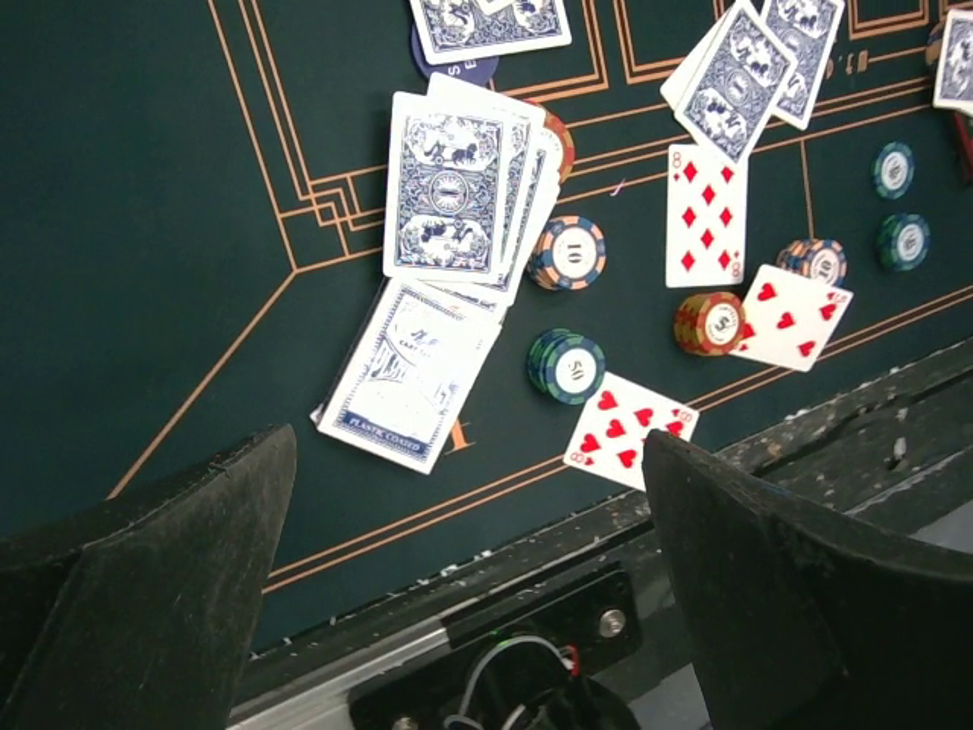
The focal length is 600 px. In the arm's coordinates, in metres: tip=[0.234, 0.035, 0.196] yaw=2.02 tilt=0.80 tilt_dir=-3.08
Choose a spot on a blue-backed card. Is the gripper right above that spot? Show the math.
Blue-backed card: pixel (458, 31)
Where the gripper would land: (352, 360)
Gap right in the picture ≈ 0.058 m
Gap up in the picture ≈ 0.167 m
Picture right, in the arm's axes = (cos(yaw), sin(yaw)) = (cos(2.02), sin(2.02)) = (-0.434, 0.901)
Picture up, in the arm's axes = (-sin(yaw), cos(yaw)) = (-0.901, -0.434)
Move = gap right · picture right + gap up · picture up = 0.058 · (-0.434, 0.901) + 0.167 · (-0.901, -0.434) = (-0.176, -0.020) m
New position = tip + move = (0.234, 0.035) + (-0.176, -0.020) = (0.058, 0.015) m
Distance to move = √((-0.176)² + (-0.020)²) = 0.177 m
Lined up (within 0.02 m)? 0.177 ≥ 0.02, so no
